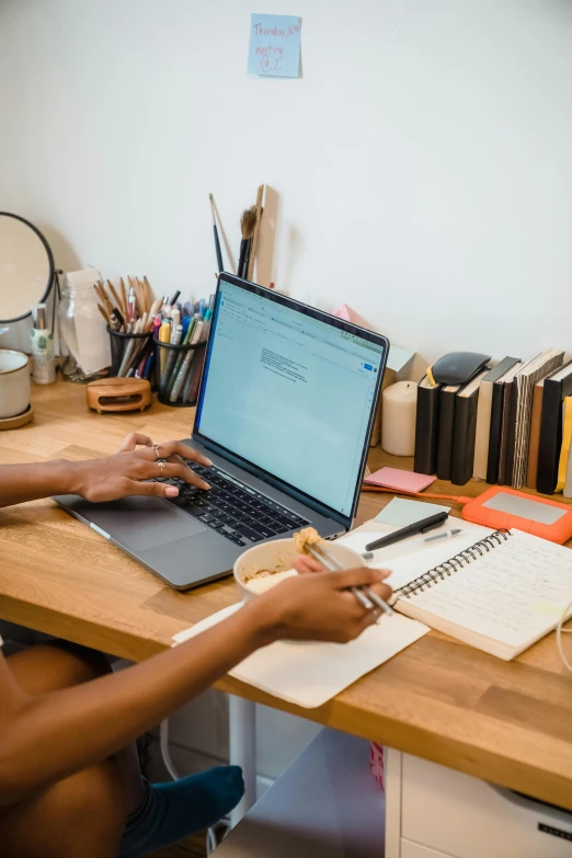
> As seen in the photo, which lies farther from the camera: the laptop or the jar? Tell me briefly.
I think the jar.
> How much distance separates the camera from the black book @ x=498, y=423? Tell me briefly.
It's about 161 cm away.
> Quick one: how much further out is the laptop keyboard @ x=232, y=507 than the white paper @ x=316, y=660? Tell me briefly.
Depth difference is 24 cm.
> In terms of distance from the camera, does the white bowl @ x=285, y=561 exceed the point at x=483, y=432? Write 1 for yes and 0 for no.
0
